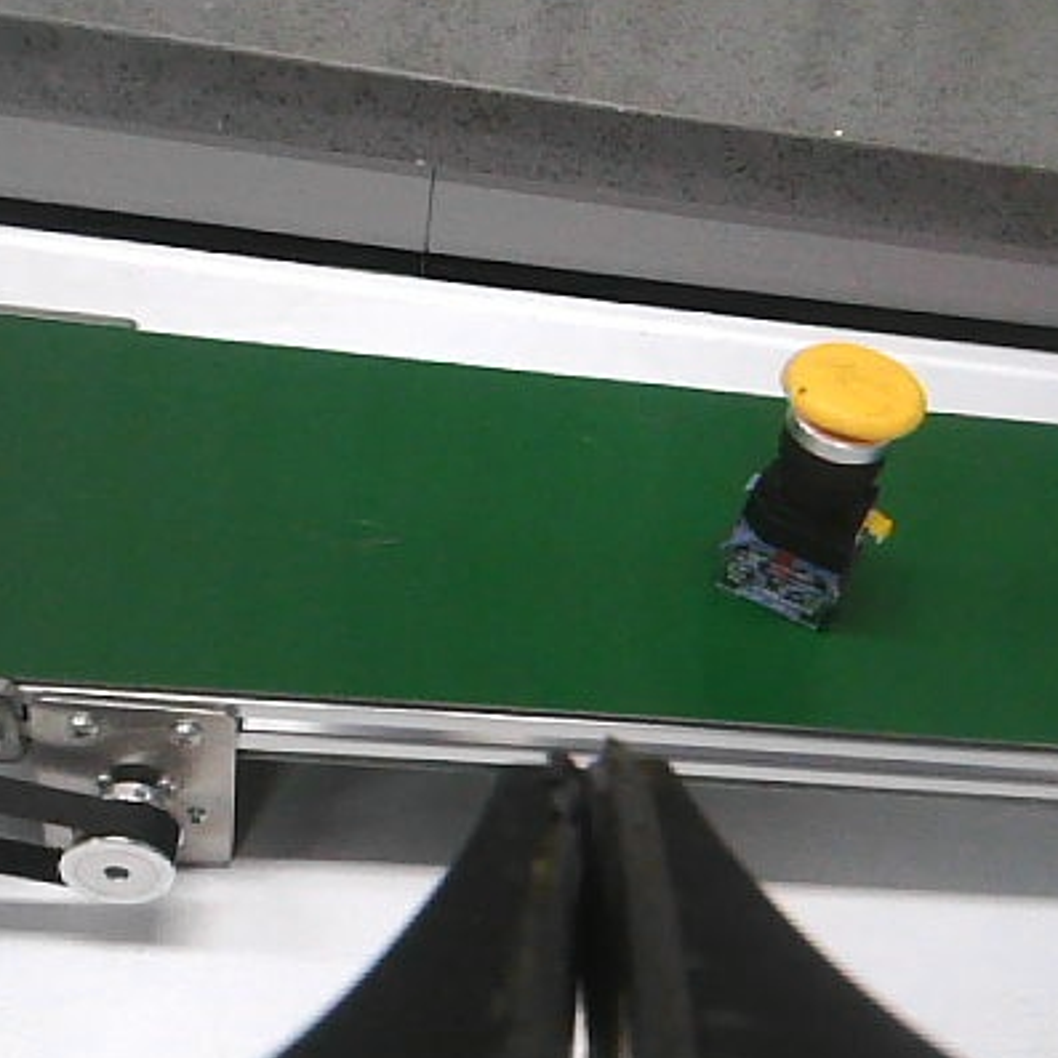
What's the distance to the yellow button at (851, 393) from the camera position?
13.2 in
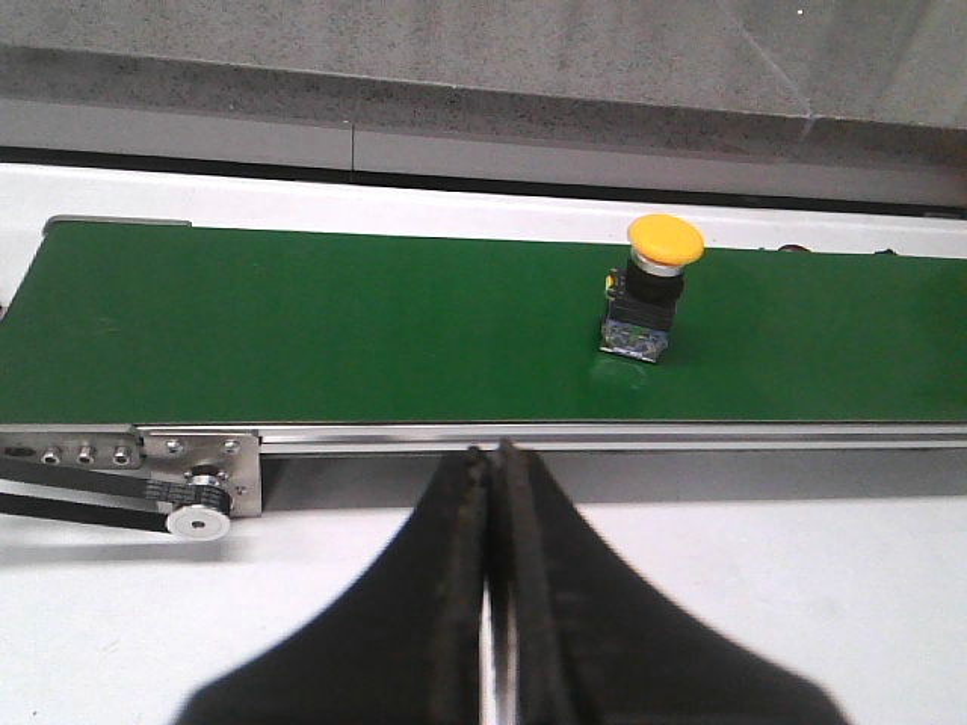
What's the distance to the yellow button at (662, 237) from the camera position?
14.8 in
